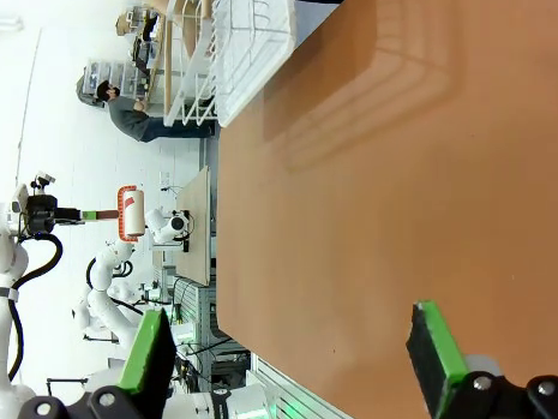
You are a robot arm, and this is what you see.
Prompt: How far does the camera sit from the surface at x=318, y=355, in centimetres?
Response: 67.7

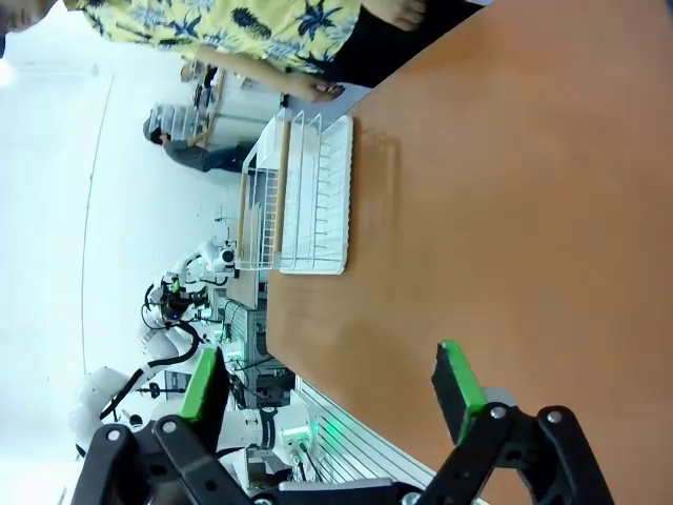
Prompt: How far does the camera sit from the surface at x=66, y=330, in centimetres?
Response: 293.3

